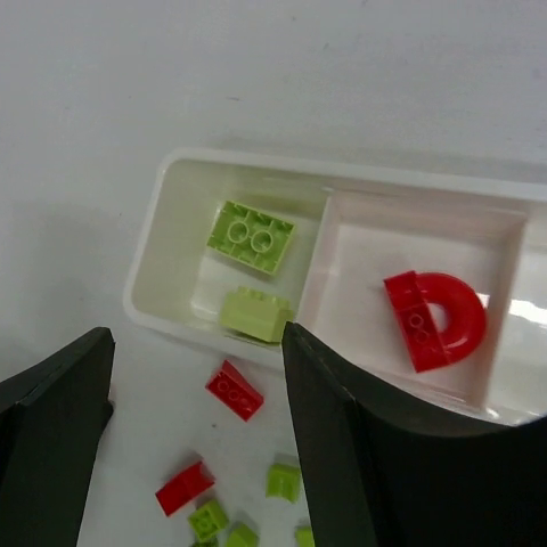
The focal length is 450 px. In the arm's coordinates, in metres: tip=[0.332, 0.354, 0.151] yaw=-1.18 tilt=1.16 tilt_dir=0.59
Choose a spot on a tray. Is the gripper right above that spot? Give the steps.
Tray: at (144, 294)
Spot straight below the gripper: (260, 349)
Offset right in the picture: about -0.068 m
Offset up in the picture: about 0.034 m
Picture right, in the arm's axes = (cos(yaw), sin(yaw)) = (cos(-1.18), sin(-1.18)) = (0.381, -0.925)
Picture up, in the arm's axes = (-sin(yaw), cos(yaw)) = (0.925, 0.381)
Move = offset right * picture right + offset up * picture up = -0.068 * (0.381, -0.925) + 0.034 * (0.925, 0.381) = (0.006, 0.076) m
Goal = tip + move = (0.332, 0.354) + (0.006, 0.076) = (0.338, 0.430) m
Length of the move = sqrt(0.006^2 + 0.076^2) = 0.076 m
Lined up (within 0.02 m)? 0.076 >= 0.02, so no
